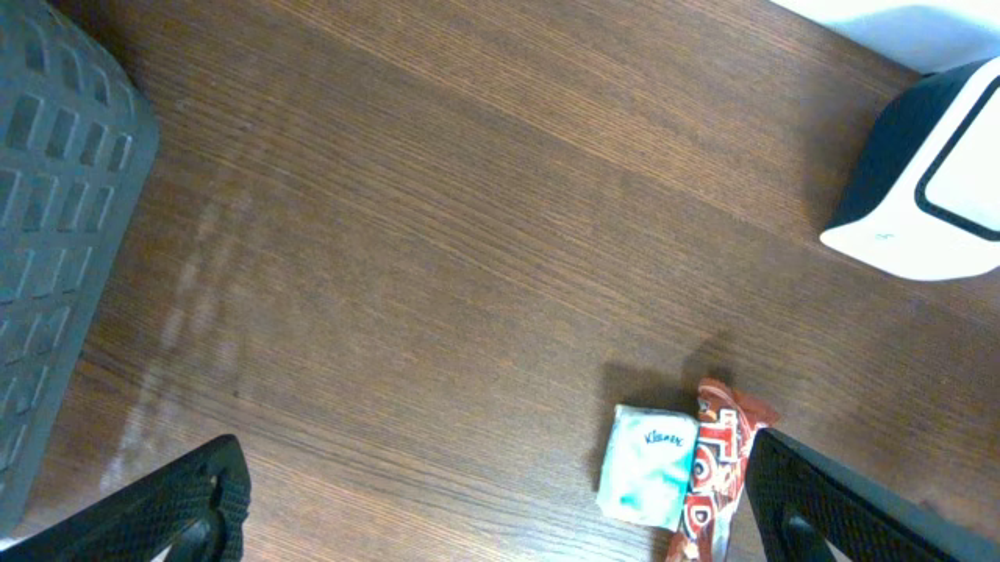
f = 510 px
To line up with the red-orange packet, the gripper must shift right.
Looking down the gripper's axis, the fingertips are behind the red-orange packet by 19.2 cm.
